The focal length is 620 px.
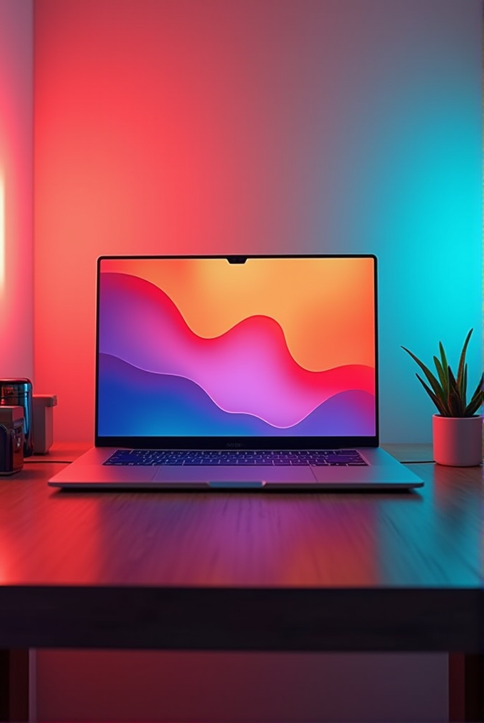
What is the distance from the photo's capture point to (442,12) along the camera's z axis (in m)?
1.36

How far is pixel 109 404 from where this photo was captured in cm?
110

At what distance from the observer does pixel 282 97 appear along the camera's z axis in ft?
4.48

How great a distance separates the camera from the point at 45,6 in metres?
1.38

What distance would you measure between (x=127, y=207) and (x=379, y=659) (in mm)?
1143

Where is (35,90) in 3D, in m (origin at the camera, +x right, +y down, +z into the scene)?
(-0.46, -0.60, 1.39)

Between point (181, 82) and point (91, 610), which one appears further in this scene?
point (181, 82)

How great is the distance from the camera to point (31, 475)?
38.4 inches

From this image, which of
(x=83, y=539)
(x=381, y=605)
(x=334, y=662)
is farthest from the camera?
(x=334, y=662)

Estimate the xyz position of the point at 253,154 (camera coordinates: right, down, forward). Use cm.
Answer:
(2, -46, 137)

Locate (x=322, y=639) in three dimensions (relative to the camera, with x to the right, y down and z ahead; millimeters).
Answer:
(69, 239, 536)

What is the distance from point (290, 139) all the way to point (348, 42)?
0.80ft

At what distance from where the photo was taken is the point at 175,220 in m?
1.38

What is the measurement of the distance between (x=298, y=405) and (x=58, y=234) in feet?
2.29

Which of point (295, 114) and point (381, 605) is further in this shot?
point (295, 114)

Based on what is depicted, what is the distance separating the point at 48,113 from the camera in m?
1.39

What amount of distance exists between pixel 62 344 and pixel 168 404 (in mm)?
429

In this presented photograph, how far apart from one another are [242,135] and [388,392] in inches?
25.7

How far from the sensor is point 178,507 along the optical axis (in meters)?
0.77

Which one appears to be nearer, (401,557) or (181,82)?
(401,557)

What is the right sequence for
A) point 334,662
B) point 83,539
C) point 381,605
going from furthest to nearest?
point 334,662, point 83,539, point 381,605

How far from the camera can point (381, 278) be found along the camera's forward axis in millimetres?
1379

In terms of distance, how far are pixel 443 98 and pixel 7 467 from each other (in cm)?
116
